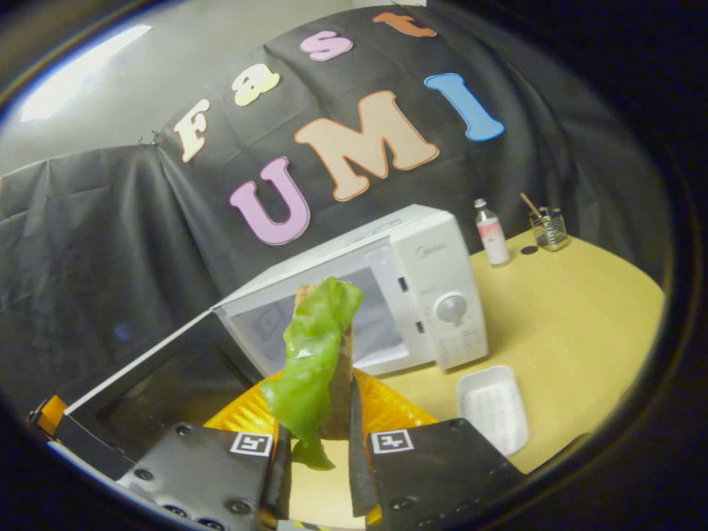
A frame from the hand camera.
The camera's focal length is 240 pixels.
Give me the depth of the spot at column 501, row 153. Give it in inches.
About 21.9 in

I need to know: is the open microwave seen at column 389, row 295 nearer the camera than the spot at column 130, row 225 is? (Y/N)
Y

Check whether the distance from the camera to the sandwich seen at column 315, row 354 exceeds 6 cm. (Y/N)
Y

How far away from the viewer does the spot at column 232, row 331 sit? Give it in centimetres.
About 35.9 cm

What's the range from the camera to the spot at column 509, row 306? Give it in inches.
About 15.6 in

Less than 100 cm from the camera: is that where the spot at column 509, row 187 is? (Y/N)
Y

